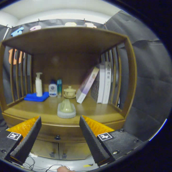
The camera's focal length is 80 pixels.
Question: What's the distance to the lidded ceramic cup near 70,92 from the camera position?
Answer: 48.5 centimetres.

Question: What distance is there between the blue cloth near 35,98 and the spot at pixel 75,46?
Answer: 42.6 centimetres.

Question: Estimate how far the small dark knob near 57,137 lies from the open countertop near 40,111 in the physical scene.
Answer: 15.7 centimetres.

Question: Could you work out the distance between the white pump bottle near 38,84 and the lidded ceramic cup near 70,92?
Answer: 21.8 centimetres.

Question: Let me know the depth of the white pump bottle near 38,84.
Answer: 43.7 centimetres.

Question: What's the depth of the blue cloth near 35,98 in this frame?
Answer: 38.2 centimetres.

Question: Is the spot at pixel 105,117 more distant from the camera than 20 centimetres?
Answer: Yes.

